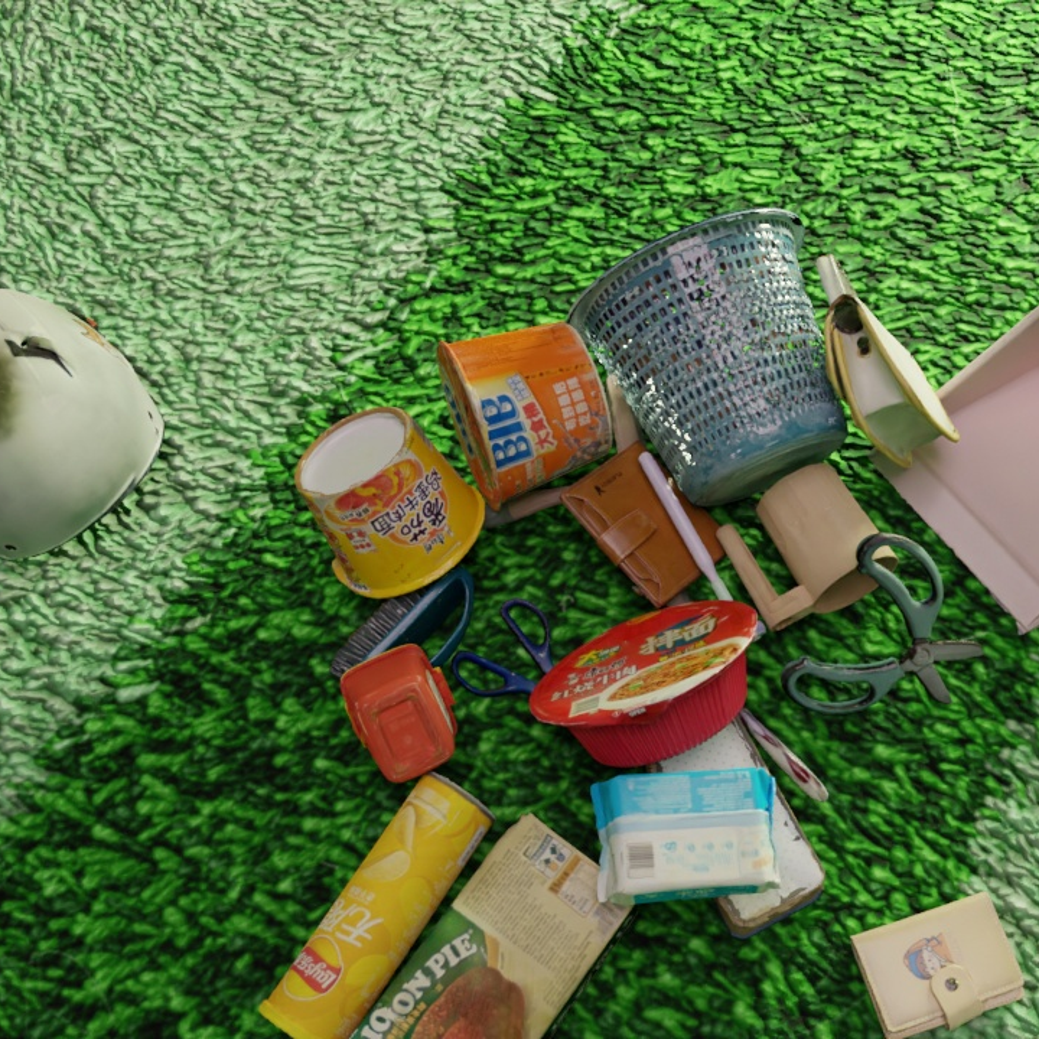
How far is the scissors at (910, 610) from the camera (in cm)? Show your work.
Edge pixels: (919, 544), (818, 712)
True size across the line of sight ≈ 16.0 cm
Size in the image = √((919 − 818)² + (712 − 544)²) = 196 px
Focal length ≈ 1320 px
Distance = focal length × true size / size in the image = 1320 × 16.0 / 196 = 107.8 cm
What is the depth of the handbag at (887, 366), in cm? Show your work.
Edge pixels: (818, 257), (929, 443)
True size across the line of sight ≈ 18.6 cm
Size in the image = √((929 − 818)² + (443 − 257)²) = 217 px
Distance = focal length × true size / size in the image = 1320 × 18.6 / 217 = 113.1 cm
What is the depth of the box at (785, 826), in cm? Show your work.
Edge pixels: (695, 746), (786, 918)
True size across the line of sight ≈ 15.4 cm
Size in the image = √((786 − 695)² + (918 − 746)²) = 195 px
Distance = focal length × true size / size in the image = 1320 × 15.4 / 195 = 104.2 cm
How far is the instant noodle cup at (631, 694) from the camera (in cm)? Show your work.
Edge pixels: (533, 716), (757, 614)
True size across the line of sight ≈ 19.4 cm
Size in the image = √((757 − 533)² + (716 − 614)²) = 246 px
Distance = focal length × true size / size in the image = 1320 × 19.4 / 246 = 104.1 cm
